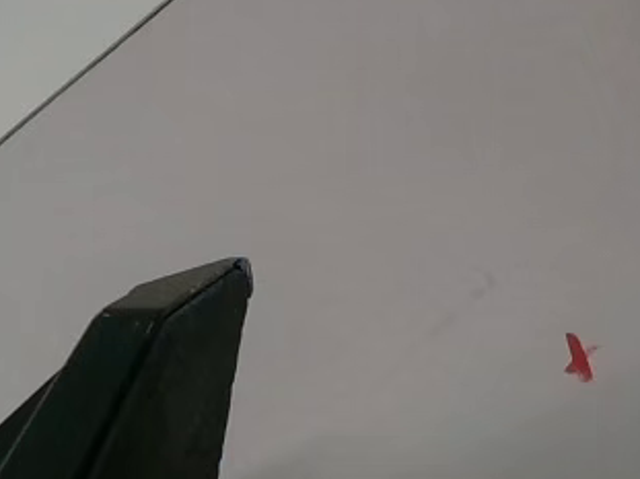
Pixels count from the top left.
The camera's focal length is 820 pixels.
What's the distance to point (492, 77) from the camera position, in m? I'd estimate 0.302 m.
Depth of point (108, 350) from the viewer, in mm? Somewhere near 75 mm.
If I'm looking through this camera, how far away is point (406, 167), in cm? 28.2 cm or so.
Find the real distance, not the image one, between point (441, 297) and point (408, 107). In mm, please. Roughly 83 mm in a straight line.
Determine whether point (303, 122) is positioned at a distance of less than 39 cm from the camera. Yes.
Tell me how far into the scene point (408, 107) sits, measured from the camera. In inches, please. The camera is 11.8 in from point (408, 107).
